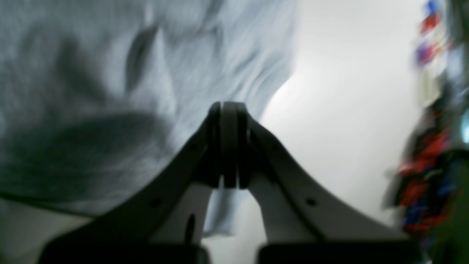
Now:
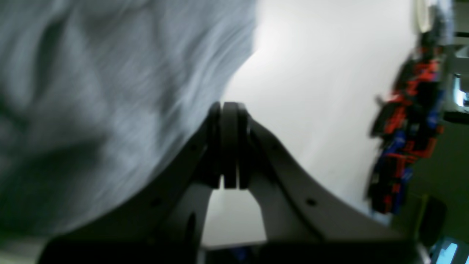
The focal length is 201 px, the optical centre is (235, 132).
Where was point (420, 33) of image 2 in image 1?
[422, 108]
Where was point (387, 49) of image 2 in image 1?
[391, 127]
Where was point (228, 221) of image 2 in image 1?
out of view
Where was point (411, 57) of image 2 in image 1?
[415, 127]
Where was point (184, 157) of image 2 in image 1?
on the gripper
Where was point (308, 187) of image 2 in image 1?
on the gripper
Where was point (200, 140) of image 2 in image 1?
on the gripper
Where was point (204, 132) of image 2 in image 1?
on the gripper
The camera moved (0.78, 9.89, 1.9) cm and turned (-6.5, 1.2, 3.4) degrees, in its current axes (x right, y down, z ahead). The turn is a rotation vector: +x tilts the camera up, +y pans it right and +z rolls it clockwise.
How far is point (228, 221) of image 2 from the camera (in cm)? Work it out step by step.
In image 1: out of view, so can't triangulate
Depth by eye ≈ 24.5 cm
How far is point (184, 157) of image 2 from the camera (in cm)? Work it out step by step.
In image 1: it moves with the camera, so can't triangulate
Depth by eye ≈ 7.9 cm
